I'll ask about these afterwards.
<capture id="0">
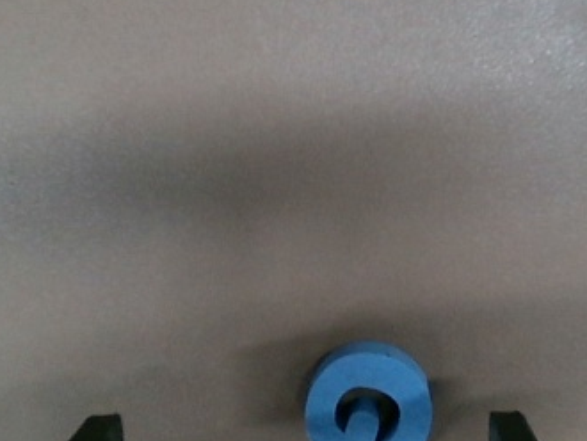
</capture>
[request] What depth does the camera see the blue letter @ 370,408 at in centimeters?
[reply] About 17.6 centimeters
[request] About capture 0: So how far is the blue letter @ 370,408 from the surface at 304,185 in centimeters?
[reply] About 5.9 centimeters
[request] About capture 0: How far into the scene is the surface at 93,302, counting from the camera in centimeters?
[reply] About 18.7 centimeters
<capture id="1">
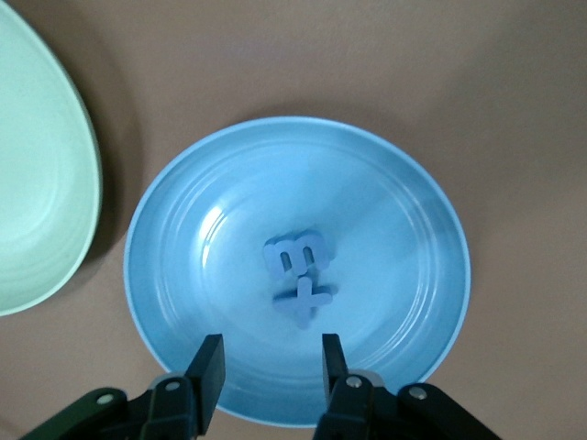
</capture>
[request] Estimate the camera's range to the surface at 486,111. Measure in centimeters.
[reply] About 19.3 centimeters
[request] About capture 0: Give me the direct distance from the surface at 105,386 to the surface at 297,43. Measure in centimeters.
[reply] About 10.4 centimeters
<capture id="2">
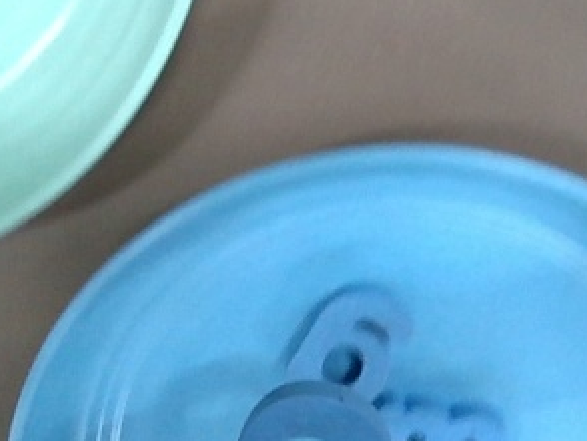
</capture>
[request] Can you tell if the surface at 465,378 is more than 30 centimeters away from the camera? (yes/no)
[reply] No
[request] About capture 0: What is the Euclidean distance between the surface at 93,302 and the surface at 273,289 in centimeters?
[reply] About 4.8 centimeters
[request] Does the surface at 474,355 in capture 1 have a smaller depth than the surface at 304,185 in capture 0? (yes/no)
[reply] No
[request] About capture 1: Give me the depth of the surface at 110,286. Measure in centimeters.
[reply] About 24.1 centimeters
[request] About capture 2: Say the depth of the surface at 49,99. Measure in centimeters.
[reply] About 18.8 centimeters
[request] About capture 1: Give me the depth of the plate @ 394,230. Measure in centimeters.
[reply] About 20.7 centimeters
